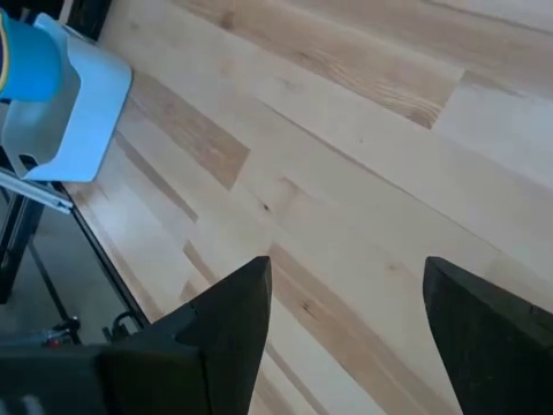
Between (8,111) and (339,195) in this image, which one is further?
(8,111)

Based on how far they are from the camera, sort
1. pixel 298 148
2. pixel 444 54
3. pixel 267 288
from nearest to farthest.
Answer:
pixel 267 288 → pixel 444 54 → pixel 298 148

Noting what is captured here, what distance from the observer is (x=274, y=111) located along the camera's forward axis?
0.34m

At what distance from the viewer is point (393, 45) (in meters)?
0.27

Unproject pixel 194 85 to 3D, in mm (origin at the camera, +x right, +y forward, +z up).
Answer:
(-91, 429, 136)

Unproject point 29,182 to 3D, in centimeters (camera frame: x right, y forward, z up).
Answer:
(-37.2, 60.3, 3.7)

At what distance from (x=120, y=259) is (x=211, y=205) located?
183 millimetres

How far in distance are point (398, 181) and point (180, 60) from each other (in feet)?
1.04

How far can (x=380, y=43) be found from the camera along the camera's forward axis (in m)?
0.28

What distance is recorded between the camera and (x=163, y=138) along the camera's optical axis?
458mm

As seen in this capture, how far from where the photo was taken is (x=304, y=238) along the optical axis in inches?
12.03

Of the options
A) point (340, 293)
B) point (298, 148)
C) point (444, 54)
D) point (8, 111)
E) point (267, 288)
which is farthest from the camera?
point (8, 111)

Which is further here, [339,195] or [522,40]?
[339,195]

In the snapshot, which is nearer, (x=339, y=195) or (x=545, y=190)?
(x=545, y=190)

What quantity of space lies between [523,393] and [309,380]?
0.25m

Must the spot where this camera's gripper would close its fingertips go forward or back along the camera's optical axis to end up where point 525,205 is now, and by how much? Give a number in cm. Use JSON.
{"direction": "forward", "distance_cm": 9.6}

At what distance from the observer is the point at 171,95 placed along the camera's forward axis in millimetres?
456

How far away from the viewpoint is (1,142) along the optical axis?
616 millimetres

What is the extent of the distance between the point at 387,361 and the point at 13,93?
17.96 inches

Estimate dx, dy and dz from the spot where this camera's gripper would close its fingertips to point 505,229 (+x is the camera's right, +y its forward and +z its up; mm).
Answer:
(115, 102, 6)

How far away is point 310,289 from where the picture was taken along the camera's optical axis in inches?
11.70

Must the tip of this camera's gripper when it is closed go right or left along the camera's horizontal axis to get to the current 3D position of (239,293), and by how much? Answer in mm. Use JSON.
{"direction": "left", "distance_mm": 30}

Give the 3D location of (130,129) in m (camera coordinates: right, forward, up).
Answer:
(-0.189, 0.511, 0.102)

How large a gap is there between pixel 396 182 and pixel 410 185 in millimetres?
11

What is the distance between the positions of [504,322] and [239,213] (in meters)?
0.30

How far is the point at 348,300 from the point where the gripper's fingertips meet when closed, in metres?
0.18

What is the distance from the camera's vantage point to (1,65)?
0.40m
